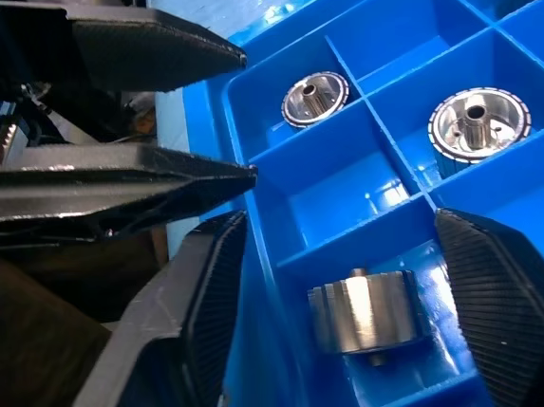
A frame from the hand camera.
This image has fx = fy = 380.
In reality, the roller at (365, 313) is 3.3 centimetres wide.
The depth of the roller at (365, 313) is 11.5 centimetres.
